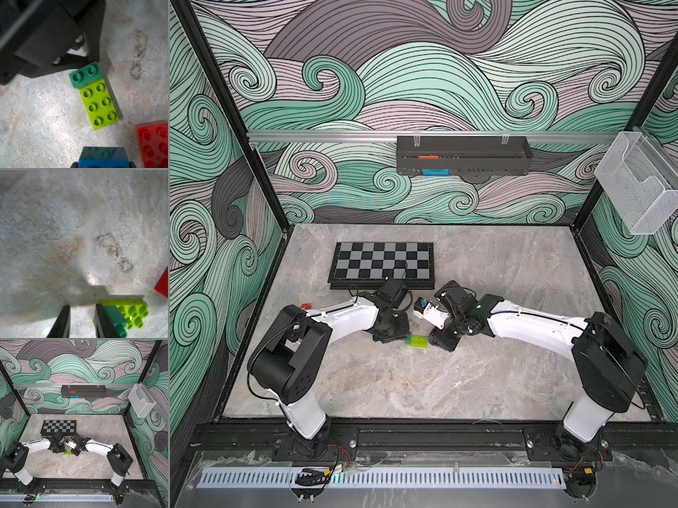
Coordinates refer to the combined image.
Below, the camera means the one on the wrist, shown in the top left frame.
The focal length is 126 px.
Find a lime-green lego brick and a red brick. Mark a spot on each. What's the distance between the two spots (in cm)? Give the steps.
Lime-green lego brick: at (99, 103), depth ≈ 13.8 cm
Red brick: at (156, 149), depth ≈ 13.1 cm
Offset in the image plane ≈ 7.4 cm
Depth offset = 13.8 − 13.1 = 0.7 cm
Straight-line distance = √(offset in the image plane² + depth offset²) = √(7.4² + 0.7²) = 7.4 cm
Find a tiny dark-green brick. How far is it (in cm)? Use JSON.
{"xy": [85, 74], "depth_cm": 12.7}
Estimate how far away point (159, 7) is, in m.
0.142
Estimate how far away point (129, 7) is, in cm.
14.5
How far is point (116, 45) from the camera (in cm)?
14.6
